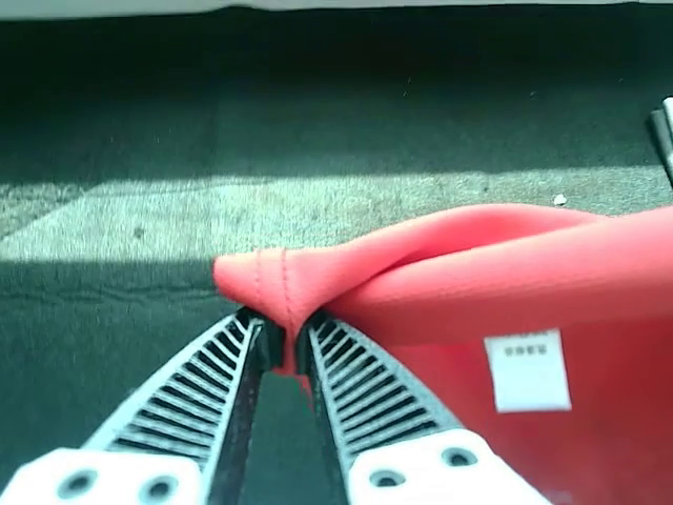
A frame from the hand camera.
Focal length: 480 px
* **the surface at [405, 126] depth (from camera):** 17.2 inches
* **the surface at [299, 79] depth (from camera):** 18.3 inches
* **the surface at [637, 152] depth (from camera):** 16.2 inches
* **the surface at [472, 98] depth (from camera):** 17.5 inches
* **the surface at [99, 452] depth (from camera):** 2.9 inches
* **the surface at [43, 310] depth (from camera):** 15.1 inches
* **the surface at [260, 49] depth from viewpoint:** 19.0 inches
